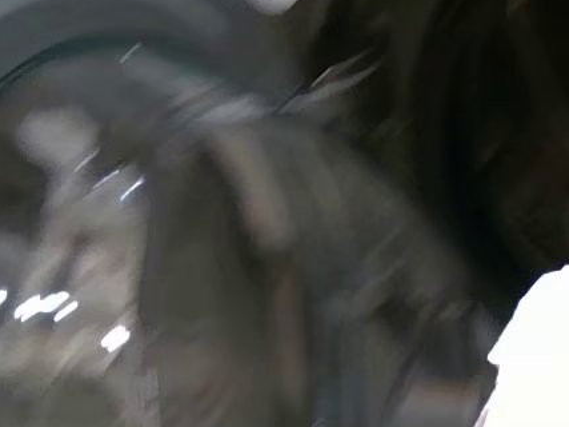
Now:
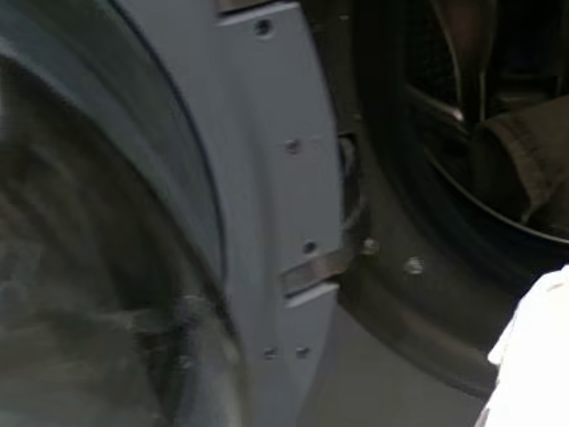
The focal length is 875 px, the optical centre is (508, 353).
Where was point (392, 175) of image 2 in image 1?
[432, 242]
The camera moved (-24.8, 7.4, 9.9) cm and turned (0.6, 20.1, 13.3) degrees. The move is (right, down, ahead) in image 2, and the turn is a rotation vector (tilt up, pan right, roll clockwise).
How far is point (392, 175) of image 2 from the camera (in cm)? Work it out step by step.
In image 1: (432, 242)
Lens distortion: small
Without the rotation = (432, 242) rotated by (-0.6, -20.1, -13.3) degrees = (76, 301)
Shift in x = 76 - 392 = -316 px
Pixels from centre = 76 - 508 = -432 px
Depth = (focal length · move right - pixels from centre · move ahead) / shift = (875 · (-24.8) - (-432) · 9.9) / (-316) = (-21700 - (-4276.8)) / (-316) = -17423.2 / (-316) = 55.1 cm
